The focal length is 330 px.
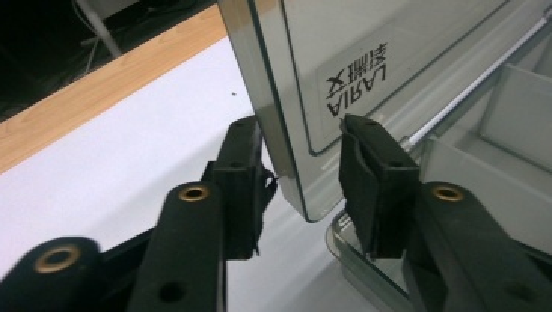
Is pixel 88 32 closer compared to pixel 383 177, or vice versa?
pixel 383 177

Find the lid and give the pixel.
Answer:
(382,44)

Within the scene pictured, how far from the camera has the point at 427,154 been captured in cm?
11.2

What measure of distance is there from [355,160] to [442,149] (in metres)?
0.039

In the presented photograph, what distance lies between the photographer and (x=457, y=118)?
0.123 metres

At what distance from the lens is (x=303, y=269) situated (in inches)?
5.29

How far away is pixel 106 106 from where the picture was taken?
0.264 meters

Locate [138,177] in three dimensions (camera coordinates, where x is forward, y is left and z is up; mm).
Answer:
(184, 77, -12)

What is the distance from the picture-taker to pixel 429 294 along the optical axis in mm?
68

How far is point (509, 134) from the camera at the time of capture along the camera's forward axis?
0.459 feet

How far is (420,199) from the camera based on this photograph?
0.239 feet

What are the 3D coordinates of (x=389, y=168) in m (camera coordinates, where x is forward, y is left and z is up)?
(0.077, -0.027, -0.003)

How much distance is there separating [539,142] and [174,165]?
6.81 inches

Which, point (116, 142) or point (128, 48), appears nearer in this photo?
point (116, 142)

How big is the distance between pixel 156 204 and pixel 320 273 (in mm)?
91

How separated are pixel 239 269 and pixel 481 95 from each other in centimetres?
12.1

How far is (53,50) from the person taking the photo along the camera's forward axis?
1.476m

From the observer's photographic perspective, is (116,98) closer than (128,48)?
Yes
